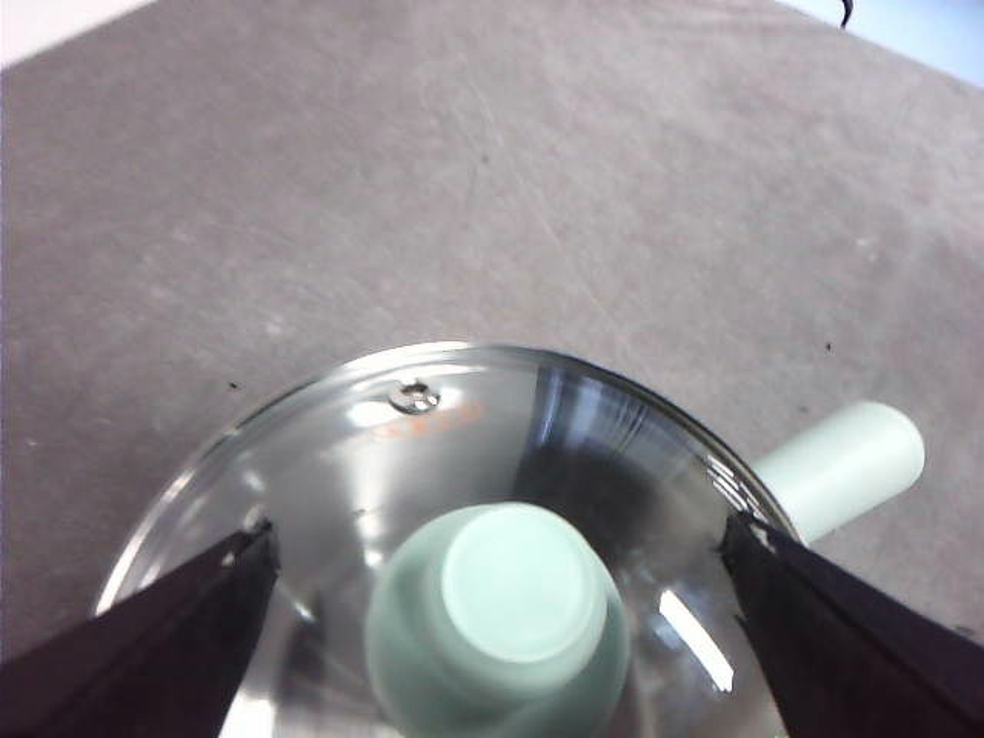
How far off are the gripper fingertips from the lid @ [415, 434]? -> around 5.5 centimeters
